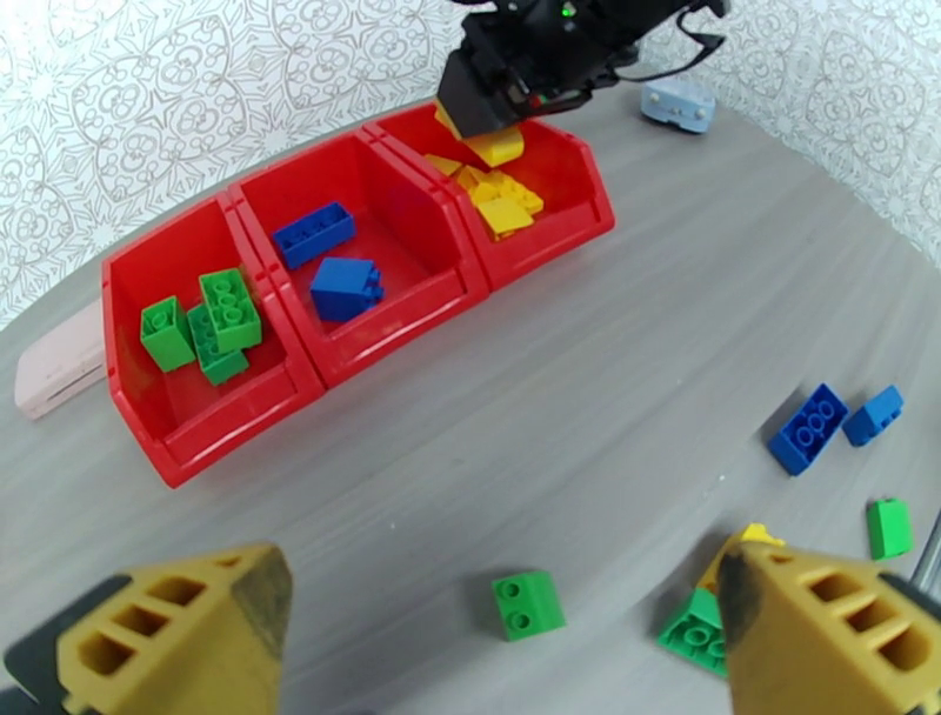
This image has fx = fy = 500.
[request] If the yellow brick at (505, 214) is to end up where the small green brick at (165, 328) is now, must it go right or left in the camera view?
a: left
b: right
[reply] a
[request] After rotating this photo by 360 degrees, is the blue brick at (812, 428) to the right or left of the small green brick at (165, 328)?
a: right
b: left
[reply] a
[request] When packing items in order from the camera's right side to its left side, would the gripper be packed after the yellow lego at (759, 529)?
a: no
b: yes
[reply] b
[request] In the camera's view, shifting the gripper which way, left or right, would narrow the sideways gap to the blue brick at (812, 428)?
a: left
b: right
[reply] b
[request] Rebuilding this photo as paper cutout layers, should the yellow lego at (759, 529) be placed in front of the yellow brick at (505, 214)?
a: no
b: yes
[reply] b
